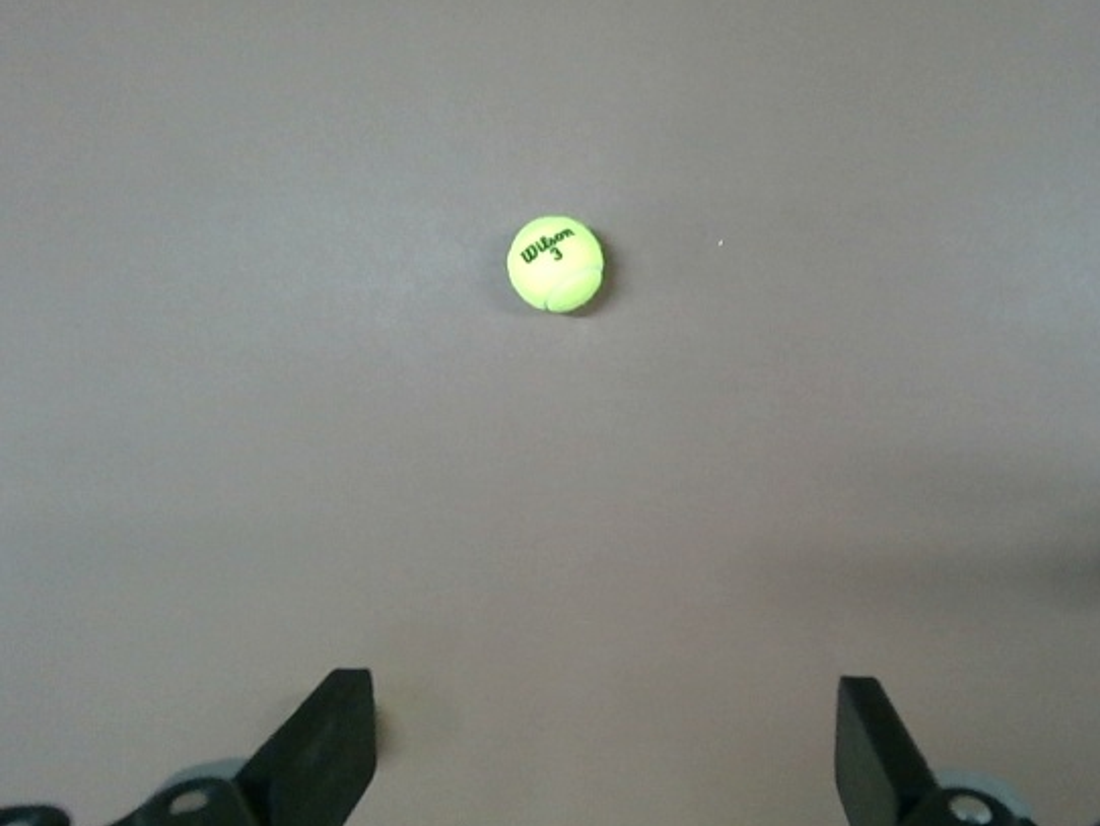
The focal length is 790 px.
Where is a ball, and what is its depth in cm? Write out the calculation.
Position in the image: (557, 260)
Endpoints: (508, 263), (603, 263)
Size in pixels = 603 − 508 = 95 px
Physical size ≈ 6.8 cm
Depth = focal length × physical size / size in pixels = 790 × 6.8 / 95 = 56.5 cm
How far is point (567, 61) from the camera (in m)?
0.592
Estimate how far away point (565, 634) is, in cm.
64.2
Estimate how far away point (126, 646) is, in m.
0.666
